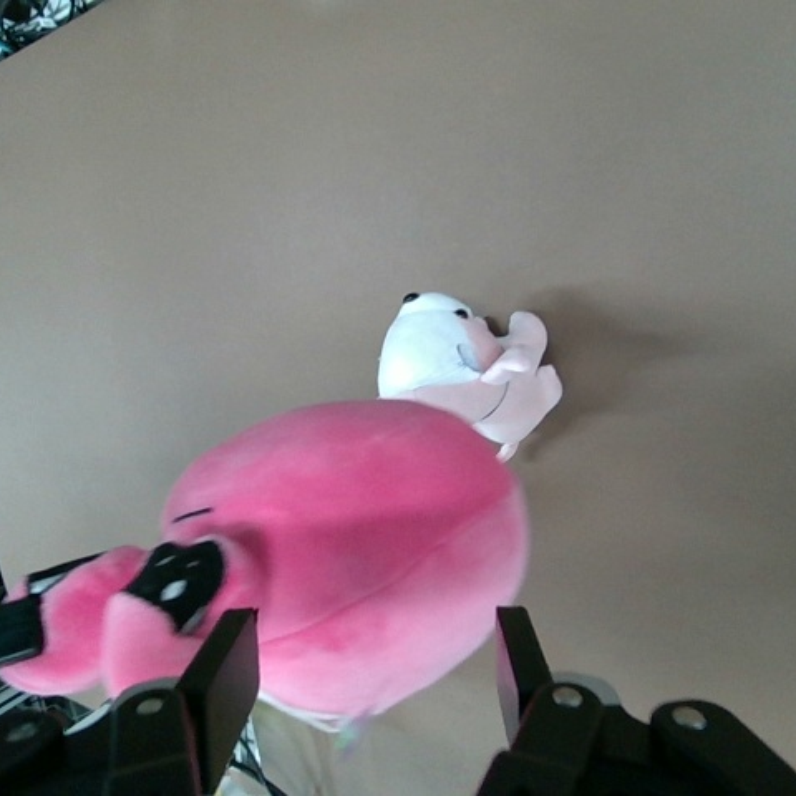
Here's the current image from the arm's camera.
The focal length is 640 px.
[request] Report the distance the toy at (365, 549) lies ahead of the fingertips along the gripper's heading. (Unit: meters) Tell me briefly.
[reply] 0.062 meters ahead.
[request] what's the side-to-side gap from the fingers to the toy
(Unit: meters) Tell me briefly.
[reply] Roughly 0.007 meters left for the toy.
